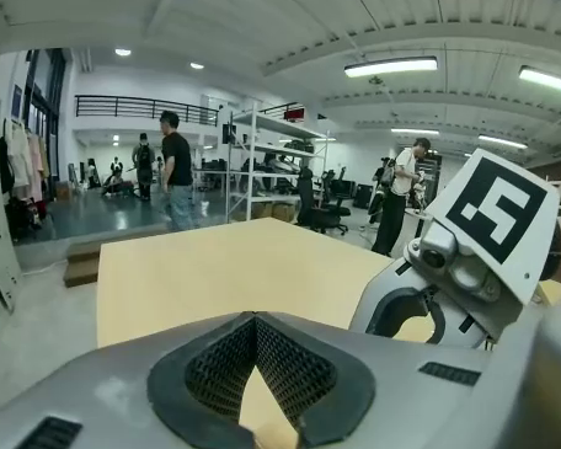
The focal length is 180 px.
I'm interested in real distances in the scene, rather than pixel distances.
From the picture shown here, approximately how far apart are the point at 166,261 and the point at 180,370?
625 millimetres

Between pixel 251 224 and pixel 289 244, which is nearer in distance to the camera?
pixel 289 244

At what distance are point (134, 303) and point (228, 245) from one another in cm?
45.3

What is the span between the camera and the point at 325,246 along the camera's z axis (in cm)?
87.7

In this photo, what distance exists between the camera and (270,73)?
99.02 inches

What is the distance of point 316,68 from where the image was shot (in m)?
2.491

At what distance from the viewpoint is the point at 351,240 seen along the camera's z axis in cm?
340.1

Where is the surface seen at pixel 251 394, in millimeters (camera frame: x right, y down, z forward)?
(-36, 274, 236)

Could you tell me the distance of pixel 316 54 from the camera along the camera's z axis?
1.980 m

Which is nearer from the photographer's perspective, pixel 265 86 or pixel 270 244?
pixel 270 244

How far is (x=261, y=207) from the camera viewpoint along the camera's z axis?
2.880 m

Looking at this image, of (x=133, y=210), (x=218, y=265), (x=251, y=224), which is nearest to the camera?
(x=218, y=265)

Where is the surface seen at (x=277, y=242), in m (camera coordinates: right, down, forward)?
(-0.013, 0.086, 0.863)

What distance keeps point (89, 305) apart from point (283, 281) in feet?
5.536

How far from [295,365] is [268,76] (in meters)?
3.647

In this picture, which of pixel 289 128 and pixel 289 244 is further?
pixel 289 128

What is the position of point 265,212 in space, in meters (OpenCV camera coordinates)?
(-0.237, -0.193, 2.892)

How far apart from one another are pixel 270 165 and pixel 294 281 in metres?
2.719

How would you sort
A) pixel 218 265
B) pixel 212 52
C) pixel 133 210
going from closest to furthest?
pixel 218 265 < pixel 212 52 < pixel 133 210

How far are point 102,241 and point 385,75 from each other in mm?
4712

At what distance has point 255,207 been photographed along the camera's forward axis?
9.547 ft

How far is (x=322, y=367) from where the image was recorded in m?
0.072

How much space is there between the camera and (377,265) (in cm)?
73.6
